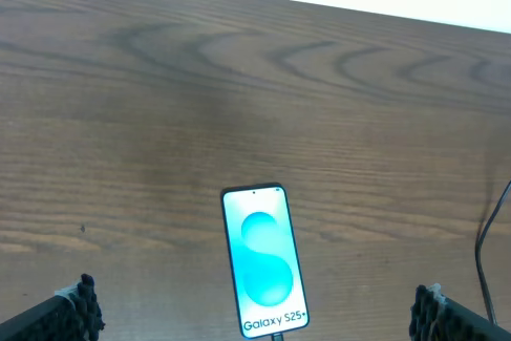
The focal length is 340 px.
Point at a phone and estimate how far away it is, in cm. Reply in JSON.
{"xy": [269, 288], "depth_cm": 36.2}
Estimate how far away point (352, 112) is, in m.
0.461
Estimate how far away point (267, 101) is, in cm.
43.5
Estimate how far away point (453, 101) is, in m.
0.511
